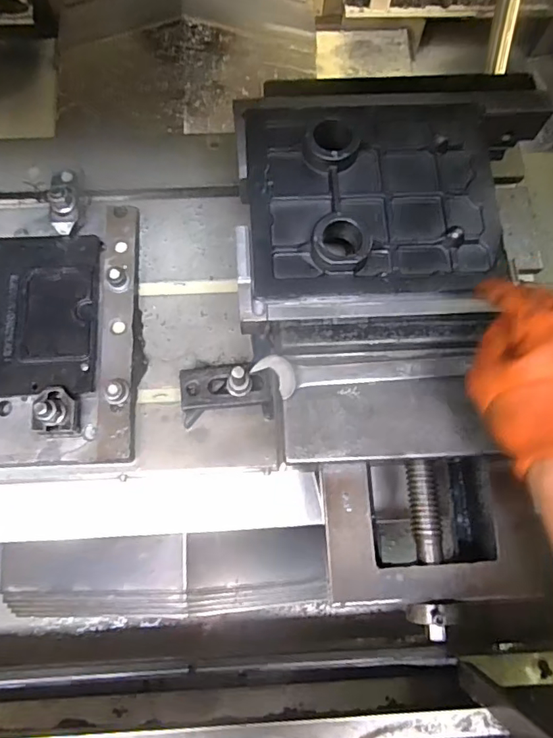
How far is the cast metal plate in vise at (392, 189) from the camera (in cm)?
52.5
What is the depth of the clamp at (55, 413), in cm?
60.8
